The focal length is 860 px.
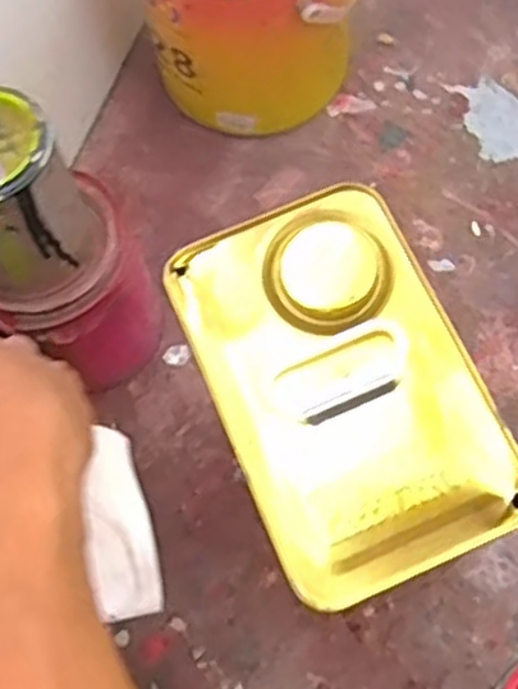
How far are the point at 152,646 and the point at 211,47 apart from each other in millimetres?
411

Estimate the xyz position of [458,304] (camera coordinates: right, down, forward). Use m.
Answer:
(0.149, -0.030, 0.640)

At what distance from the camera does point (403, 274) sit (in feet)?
1.235

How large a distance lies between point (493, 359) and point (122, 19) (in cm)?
40.3

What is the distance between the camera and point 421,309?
370 millimetres

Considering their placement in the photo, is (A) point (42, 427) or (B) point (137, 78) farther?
(B) point (137, 78)

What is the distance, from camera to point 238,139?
71.0cm

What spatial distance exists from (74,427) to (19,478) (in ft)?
0.143

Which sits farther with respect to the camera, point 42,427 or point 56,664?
point 42,427

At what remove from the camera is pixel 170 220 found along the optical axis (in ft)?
2.233

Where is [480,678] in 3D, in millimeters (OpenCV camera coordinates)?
(139, 210, 553)

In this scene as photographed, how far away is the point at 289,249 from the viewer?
384 mm

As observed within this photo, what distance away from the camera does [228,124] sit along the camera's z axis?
0.692 m

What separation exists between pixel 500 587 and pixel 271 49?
15.77 inches

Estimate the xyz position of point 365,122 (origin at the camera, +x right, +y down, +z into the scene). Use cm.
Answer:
(8.8, -18.4, 70.0)

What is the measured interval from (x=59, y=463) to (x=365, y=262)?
0.512 feet

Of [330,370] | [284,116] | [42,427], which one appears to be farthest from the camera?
[284,116]

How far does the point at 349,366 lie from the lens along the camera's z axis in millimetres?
365

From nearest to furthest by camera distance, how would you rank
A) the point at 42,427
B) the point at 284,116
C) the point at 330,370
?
the point at 42,427 → the point at 330,370 → the point at 284,116

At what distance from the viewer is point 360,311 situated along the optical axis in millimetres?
374

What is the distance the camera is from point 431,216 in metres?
0.667

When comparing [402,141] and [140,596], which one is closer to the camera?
[140,596]

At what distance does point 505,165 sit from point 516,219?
47 mm
